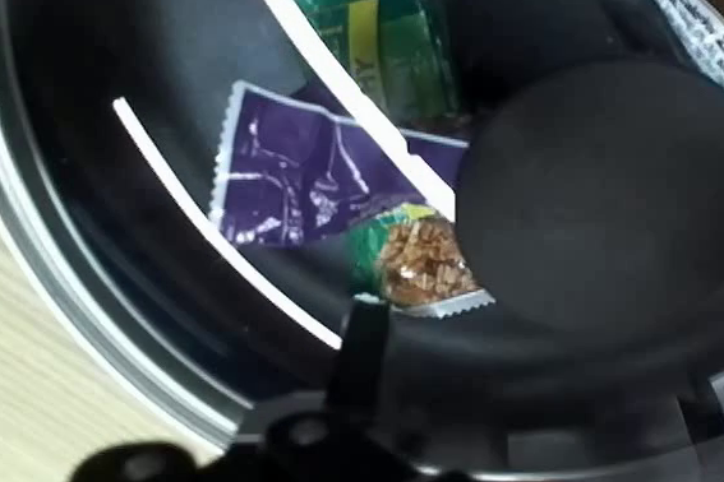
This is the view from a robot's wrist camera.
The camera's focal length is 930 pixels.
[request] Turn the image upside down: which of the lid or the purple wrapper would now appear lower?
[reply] the lid
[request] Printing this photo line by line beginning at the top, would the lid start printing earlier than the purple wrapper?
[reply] yes
